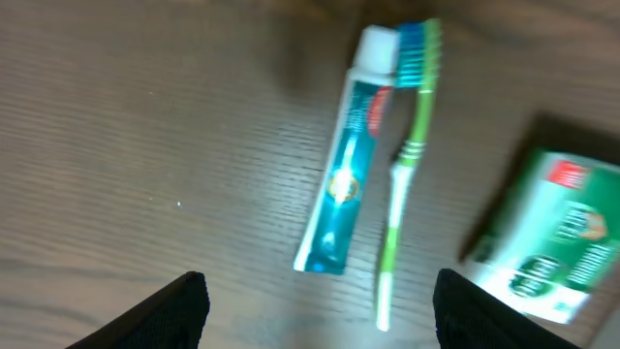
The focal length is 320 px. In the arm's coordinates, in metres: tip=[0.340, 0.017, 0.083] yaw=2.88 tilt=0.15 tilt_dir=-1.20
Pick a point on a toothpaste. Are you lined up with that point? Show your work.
Toothpaste: pixel (349, 165)
Going straight down, the gripper lands at: (323, 188)
Error right in the image ≈ 0.012 m
Error up in the image ≈ 0.016 m
Image right, in the arm's axes = (cos(yaw), sin(yaw)) = (cos(2.88), sin(2.88)) = (-0.966, 0.259)
Image up, in the arm's axes = (-sin(yaw), cos(yaw)) = (-0.259, -0.966)
Move = error right * image right + error up * image up = 0.012 * (-0.966, 0.259) + 0.016 * (-0.259, -0.966) = (-0.016, -0.012) m
New position = tip + move = (0.340, 0.017) + (-0.016, -0.012) = (0.324, 0.005) m
Length of the move = sqrt((-0.016)^2 + (-0.012)^2) = 0.02000 m
Lined up (within 0.02 m)? 0.02000 >= 0.02, so no
